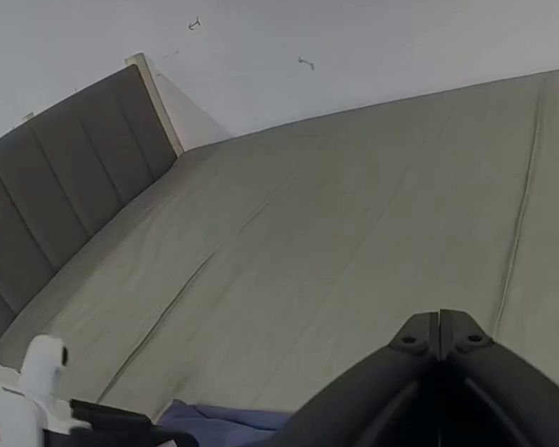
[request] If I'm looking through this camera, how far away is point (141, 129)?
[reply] 131.0 cm.
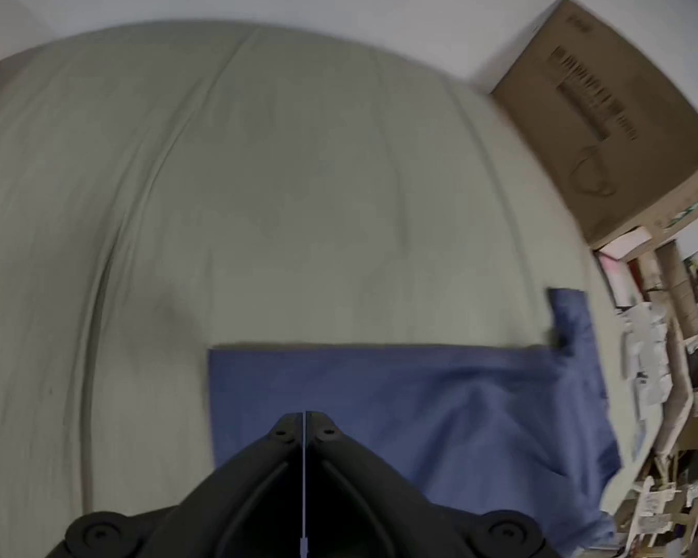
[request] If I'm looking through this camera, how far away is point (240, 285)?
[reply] 22.9 cm.
